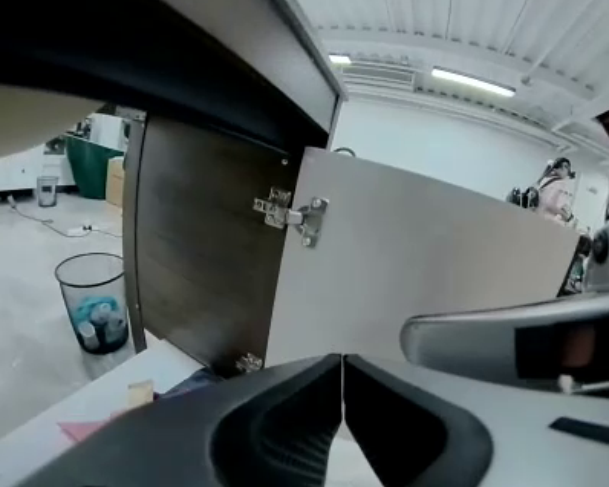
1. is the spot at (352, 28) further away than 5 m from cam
no
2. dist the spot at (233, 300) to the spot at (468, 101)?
490.9 cm
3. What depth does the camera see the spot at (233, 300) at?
38.1 cm
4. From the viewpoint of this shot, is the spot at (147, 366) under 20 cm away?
no
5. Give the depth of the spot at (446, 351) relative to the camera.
8.7 cm
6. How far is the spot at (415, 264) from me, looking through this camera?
24.5 cm
